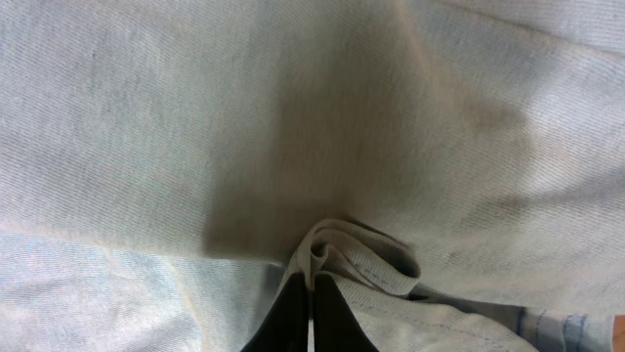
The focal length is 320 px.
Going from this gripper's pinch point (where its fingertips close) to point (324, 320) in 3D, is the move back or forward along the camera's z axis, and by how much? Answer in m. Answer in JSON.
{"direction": "back", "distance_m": 0.030}

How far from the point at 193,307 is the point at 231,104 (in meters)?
0.083

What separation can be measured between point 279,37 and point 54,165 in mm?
78

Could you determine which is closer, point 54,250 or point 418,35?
point 418,35

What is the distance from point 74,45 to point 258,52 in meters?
0.051

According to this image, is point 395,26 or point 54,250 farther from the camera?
point 54,250

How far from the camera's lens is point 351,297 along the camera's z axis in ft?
0.377

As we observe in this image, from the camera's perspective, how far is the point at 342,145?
0.313 ft

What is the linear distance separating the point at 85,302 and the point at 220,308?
5.7cm

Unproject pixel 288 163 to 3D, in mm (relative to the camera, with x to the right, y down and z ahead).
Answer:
(-7, -3, 99)

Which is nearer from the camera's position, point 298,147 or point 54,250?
point 298,147

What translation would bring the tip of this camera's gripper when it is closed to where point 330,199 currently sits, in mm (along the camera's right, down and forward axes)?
(7, -27, 7)

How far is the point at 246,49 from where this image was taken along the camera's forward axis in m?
0.087

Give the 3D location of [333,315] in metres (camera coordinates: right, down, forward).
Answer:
(0.005, 0.030, 0.067)

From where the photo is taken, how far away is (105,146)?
0.315 feet

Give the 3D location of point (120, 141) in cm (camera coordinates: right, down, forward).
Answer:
(-5.8, -1.0, 9.6)

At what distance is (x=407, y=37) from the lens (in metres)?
0.084

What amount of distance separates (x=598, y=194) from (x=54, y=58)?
16.6 cm

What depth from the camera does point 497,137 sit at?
91 millimetres

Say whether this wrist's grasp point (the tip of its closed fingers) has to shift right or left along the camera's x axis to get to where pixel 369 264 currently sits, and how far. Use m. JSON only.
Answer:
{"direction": "right", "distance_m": 0.020}

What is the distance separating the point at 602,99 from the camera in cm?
8.6

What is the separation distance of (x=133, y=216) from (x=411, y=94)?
0.307 feet

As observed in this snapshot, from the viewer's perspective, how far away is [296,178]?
10.0cm

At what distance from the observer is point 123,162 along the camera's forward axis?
9.7 cm

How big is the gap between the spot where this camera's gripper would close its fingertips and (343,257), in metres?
0.018
